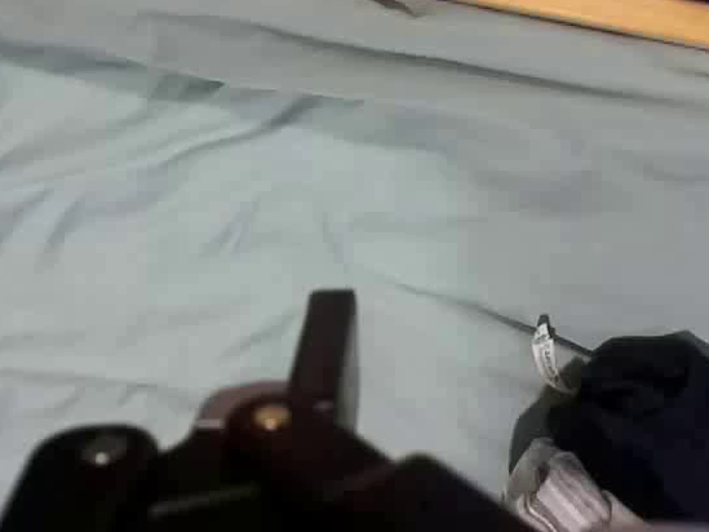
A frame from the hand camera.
The surface at (151,53) is how far from the camera in mm? Answer in a sentence. From the lens, the surface at (151,53) is about 641 mm away.
What's the z-distance of the navy garment seen at (682,433) from the camera in mm? Answer in a sentence. The navy garment seen at (682,433) appears at a camera distance of 573 mm.
Could you estimate how far the pajama pants seen at (561,496) is from the camera in mm? Answer in a sentence. From the lens, the pajama pants seen at (561,496) is about 567 mm away.
Compute the depth of the surface at (404,9) in camera coordinates. I need it in mm. Answer in a sentence. The distance between the lens and the surface at (404,9) is 607 mm.
What's the depth of the surface at (460,226) in this frame in mm? Answer in a sentence. The surface at (460,226) sits 634 mm from the camera.
